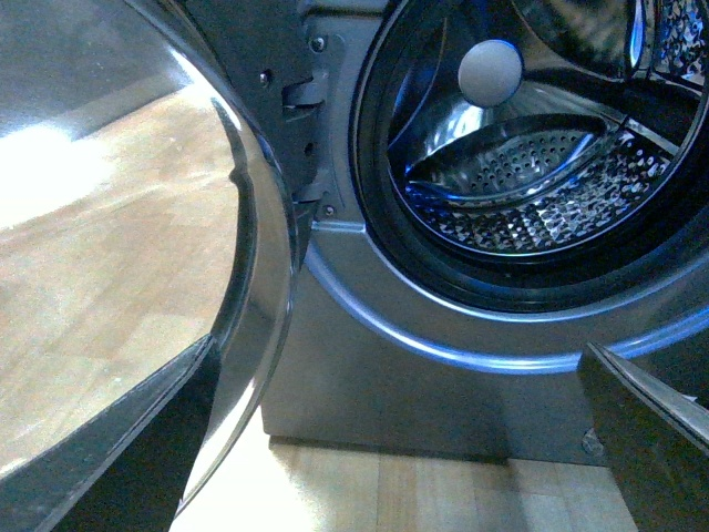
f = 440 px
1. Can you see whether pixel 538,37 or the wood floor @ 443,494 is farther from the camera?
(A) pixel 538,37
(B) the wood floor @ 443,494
A
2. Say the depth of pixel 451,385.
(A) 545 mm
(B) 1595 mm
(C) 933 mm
A
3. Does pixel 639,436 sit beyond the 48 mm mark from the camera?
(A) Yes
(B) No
A
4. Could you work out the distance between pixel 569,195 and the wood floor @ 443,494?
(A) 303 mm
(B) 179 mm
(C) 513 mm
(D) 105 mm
C
